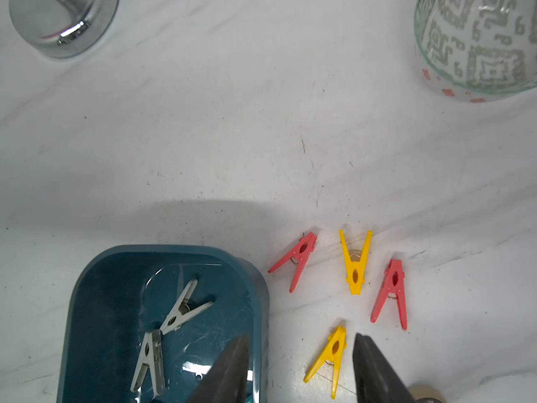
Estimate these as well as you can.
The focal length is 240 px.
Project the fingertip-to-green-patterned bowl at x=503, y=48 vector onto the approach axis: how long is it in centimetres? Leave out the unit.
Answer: 19.3
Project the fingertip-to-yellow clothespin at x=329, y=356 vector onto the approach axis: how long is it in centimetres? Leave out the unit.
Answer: 7.3
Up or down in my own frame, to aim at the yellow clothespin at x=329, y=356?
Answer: down
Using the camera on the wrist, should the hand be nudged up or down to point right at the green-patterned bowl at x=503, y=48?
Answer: up
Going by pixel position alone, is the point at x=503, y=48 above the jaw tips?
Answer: yes
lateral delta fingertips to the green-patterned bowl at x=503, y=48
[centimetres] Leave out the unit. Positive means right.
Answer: +17.9
